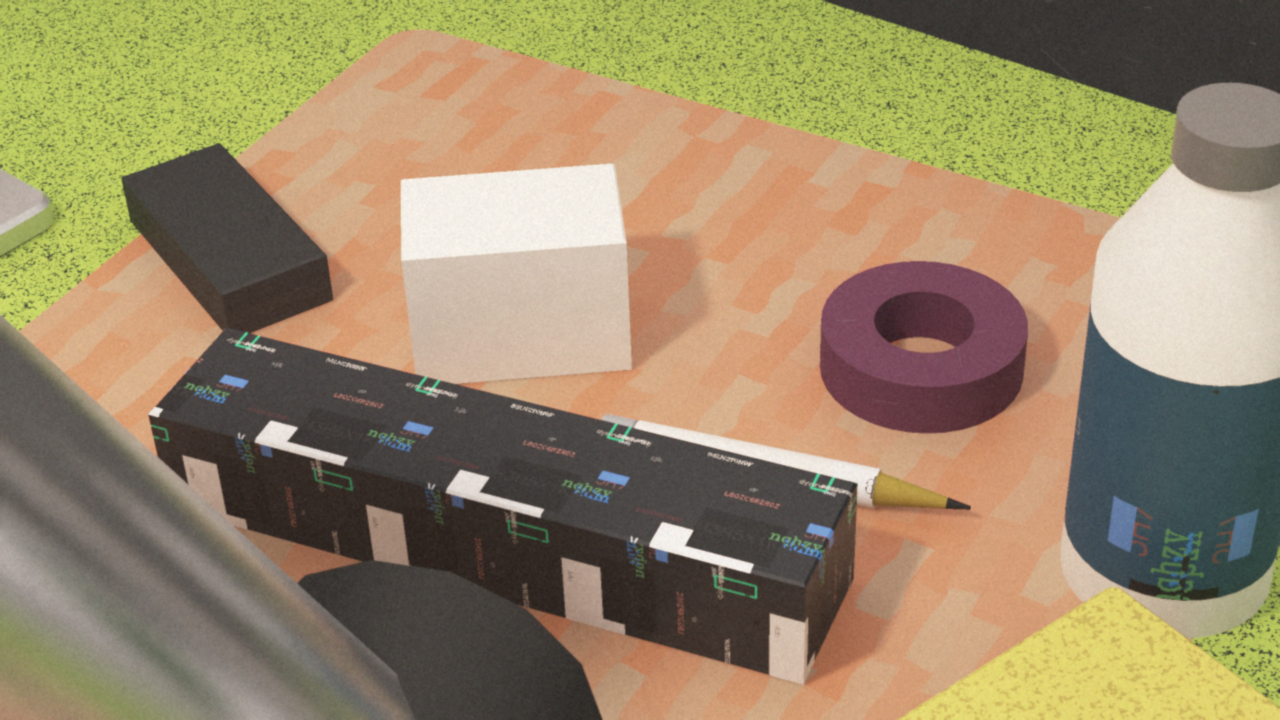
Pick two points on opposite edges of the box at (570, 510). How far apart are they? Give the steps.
True size ≈ 21.0 cm
Opposite edges: (163, 397), (848, 588)
Size in pixels = √((848 − 163)² + (588 − 397)²) = 711 px
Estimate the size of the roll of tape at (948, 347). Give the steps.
True size ≈ 6.5 cm
Opposite edges: (820, 347), (1026, 347)
Size in pixels = 1026 − 820 = 206 px
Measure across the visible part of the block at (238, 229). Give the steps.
True size ≈ 4.2 cm
Opposite edges: (179, 279), (273, 200)
Size in pixels = √((273 − 179)² + (279 − 200)²) = 123 px
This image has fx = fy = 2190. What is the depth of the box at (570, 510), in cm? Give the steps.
Distance = focal length × true size / size in pixels = 2190 × 21.0 / 711 = 64.7 cm
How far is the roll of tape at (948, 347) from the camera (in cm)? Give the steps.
Distance = focal length × true size / size in pixels = 2190 × 6.5 / 206 = 69.1 cm
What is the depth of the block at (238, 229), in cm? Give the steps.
Distance = focal length × true size / size in pixels = 2190 × 4.2 / 123 = 74.8 cm
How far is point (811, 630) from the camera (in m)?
0.60
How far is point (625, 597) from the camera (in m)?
0.61
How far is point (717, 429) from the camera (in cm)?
69.1
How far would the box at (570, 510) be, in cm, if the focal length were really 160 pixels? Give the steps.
Distance = focal length × true size / size in pixels = 160 × 21.0 / 711 = 4.7 cm
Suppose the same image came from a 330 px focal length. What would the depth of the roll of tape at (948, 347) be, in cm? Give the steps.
Distance = focal length × true size / size in pixels = 330 × 6.5 / 206 = 10.4 cm
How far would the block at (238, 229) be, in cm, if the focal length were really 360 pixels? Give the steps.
Distance = focal length × true size / size in pixels = 360 × 4.2 / 123 = 12.3 cm
